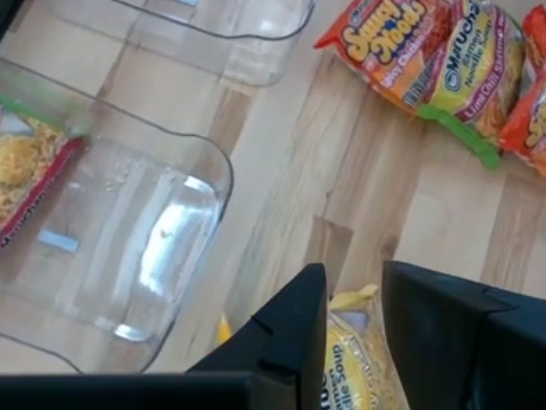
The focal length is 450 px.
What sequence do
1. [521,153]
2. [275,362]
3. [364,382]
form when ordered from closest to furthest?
[275,362]
[364,382]
[521,153]

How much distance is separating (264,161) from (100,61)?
0.577 ft

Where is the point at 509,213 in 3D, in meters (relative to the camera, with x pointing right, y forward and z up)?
(0.237, 0.432, -0.008)

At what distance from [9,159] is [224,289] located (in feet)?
0.647

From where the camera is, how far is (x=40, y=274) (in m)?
0.382

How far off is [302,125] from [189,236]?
0.149m

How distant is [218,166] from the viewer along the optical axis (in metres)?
0.418

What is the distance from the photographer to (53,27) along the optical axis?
428 mm

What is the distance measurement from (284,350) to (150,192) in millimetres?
361

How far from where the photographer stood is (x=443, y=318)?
0.072m

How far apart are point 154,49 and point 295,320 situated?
0.414 metres

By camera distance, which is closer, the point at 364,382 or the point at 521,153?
the point at 364,382

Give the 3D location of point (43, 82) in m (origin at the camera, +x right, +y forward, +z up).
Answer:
(-0.202, 0.415, 0.108)

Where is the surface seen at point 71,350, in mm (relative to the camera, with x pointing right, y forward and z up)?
(-161, 373, -117)

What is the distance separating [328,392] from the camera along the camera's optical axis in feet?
1.047

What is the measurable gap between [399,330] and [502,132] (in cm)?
35.4

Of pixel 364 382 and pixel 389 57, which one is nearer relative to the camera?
pixel 364 382

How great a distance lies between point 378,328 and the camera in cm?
38.0

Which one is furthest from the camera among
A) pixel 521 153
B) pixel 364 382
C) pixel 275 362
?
pixel 521 153

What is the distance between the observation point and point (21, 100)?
407 millimetres

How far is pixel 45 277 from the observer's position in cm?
38.2

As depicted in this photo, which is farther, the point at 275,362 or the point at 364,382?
the point at 364,382

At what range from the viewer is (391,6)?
0.424m
